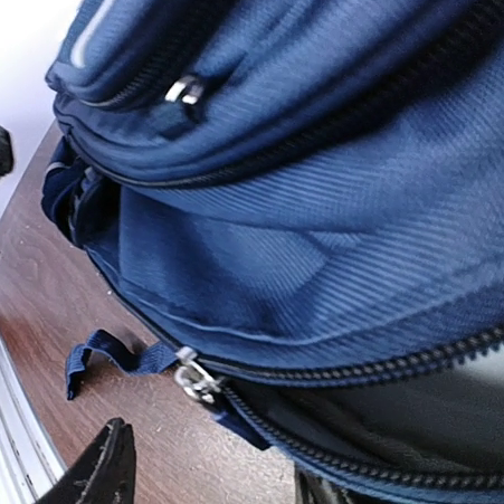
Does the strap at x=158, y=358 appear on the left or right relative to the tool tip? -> left
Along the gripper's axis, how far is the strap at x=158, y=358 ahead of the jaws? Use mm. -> About 84 millimetres.
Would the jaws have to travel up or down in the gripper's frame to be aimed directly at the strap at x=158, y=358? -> Down.
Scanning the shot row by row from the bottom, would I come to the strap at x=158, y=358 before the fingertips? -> No.
